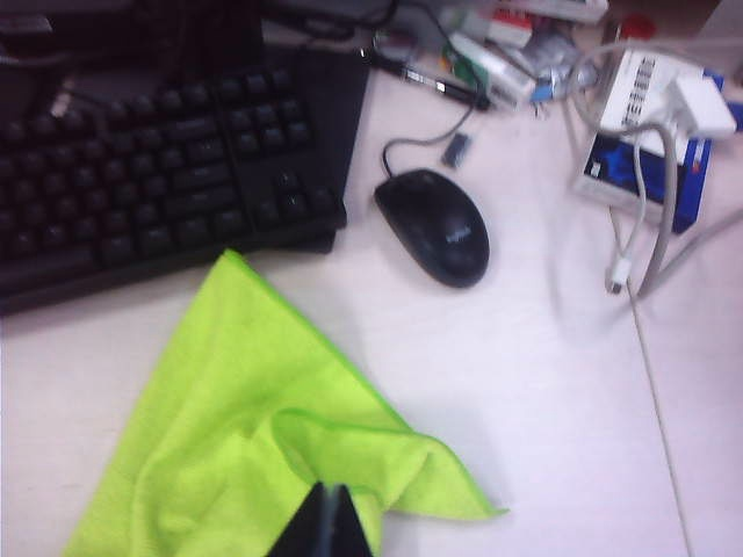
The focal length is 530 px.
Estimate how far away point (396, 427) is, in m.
0.335
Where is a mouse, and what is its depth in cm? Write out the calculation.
Location: (433, 225)
Edges: (402, 173), (478, 281)
Span in pixels = sqrt((478 - 402)^2 + (281 - 173)^2) = 132 px
Real span ≈ 10.5 cm
Depth = focal length * real span / span in pixels = 530 * 10.5 / 132 = 42.2 cm
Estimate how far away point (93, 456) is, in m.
0.324
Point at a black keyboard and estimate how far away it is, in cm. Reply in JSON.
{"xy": [151, 164], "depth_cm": 36.7}
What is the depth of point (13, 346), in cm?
35.0
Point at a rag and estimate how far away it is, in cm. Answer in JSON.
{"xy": [268, 428], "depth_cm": 30.5}
